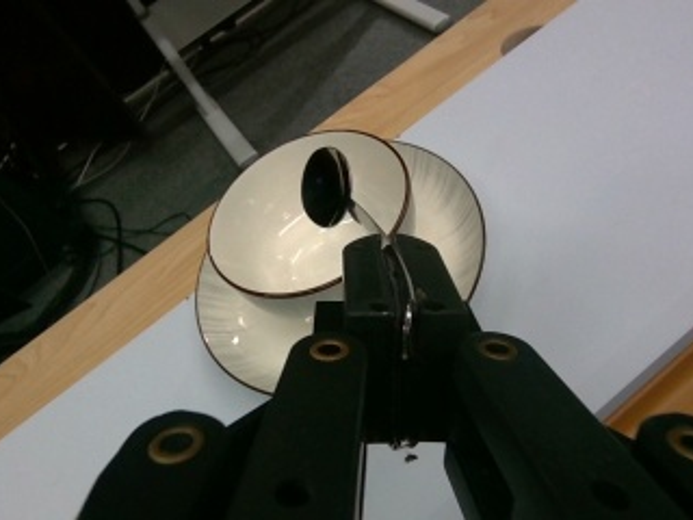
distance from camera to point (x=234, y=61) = 1.828 m
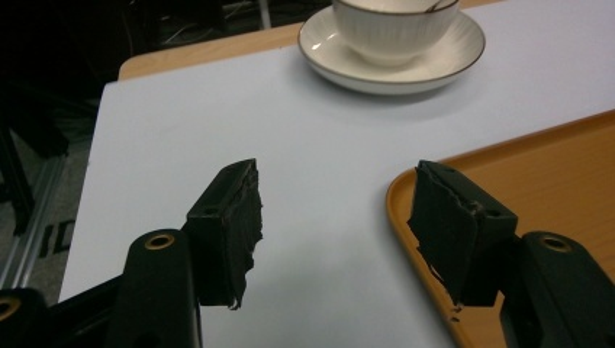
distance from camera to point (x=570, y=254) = 0.064 m
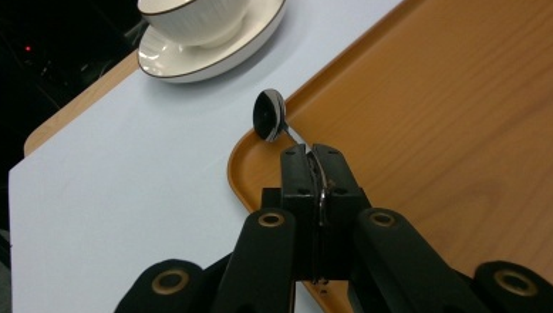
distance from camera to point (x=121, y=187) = 0.286 m
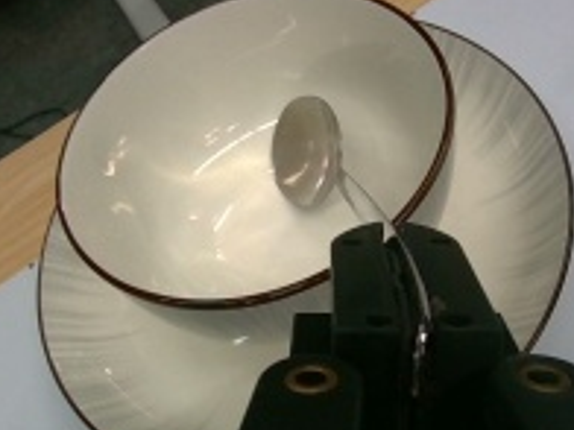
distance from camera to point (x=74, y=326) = 0.219 m
